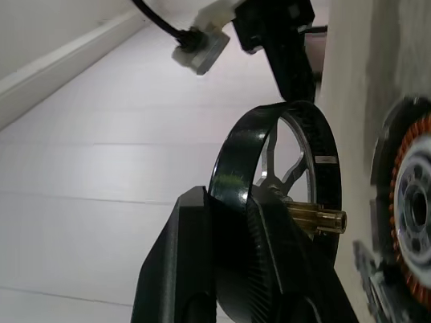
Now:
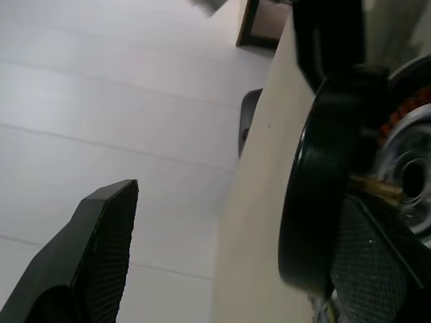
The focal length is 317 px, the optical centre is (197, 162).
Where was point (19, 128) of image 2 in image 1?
[103, 199]
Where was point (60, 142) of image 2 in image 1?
[138, 207]
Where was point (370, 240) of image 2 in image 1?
on the gripper
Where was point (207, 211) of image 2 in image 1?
hidden
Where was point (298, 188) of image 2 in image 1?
on the gripper
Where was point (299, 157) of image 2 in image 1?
on the gripper
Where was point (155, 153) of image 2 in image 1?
hidden
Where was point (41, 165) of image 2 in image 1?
[123, 230]
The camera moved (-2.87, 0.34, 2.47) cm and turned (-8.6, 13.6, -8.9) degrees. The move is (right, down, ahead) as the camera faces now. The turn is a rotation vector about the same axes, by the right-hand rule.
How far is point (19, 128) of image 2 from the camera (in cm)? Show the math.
In image 1: (103, 199)
Lens distortion: small
Corrected for the turn = (103, 199) rotated by (8.6, -13.6, 8.9) degrees = (12, 130)
Parallax in x = 12 - 19 = -7 px, too small to triangulate
Depth by eye ≈ 85.0 cm
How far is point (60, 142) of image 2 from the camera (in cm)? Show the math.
In image 1: (138, 207)
Lens distortion: small
Corrected for the turn = (138, 207) rotated by (8.6, -13.6, 8.9) degrees = (53, 144)
Parallax in x = 53 - 60 = -7 px, too small to triangulate
Depth by eye ≈ 83.8 cm
